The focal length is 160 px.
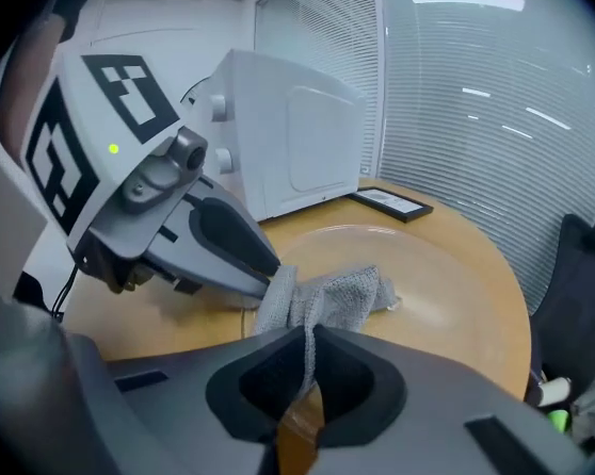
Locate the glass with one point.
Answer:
[438, 284]

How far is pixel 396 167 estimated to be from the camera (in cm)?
65.8

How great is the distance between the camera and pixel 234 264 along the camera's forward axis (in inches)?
4.14

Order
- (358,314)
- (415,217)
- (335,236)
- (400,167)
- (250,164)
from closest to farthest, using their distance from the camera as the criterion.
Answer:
(358,314), (250,164), (335,236), (415,217), (400,167)

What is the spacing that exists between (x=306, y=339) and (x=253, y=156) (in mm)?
215

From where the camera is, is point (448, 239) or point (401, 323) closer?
point (401, 323)

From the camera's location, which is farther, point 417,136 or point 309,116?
point 417,136

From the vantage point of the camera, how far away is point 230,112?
0.548ft

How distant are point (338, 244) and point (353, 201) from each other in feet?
0.70

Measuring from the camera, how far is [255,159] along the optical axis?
204 millimetres

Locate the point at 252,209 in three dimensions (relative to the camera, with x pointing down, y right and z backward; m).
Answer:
(-0.042, -0.067, -0.232)

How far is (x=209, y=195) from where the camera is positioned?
0.12 m

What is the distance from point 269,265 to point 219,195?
0.259 feet

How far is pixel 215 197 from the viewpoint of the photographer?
12.8 centimetres

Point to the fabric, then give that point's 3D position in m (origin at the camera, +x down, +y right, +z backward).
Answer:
[331,295], at (0.039, 0.022, -0.101)

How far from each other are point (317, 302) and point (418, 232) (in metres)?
0.26

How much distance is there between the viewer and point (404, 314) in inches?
4.56

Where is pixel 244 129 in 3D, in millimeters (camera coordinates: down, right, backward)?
(-134, -67, -177)

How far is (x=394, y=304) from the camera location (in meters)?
0.12
